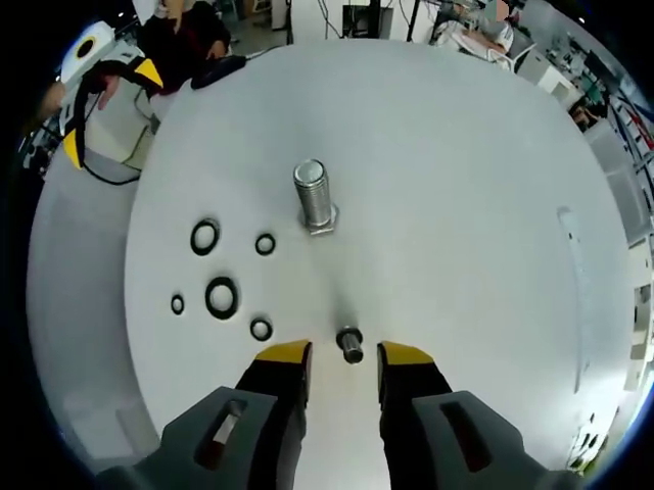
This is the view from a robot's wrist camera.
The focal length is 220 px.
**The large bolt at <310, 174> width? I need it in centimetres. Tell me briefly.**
Something like 2 cm.

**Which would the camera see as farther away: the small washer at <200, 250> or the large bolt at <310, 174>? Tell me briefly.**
Looks like the small washer.

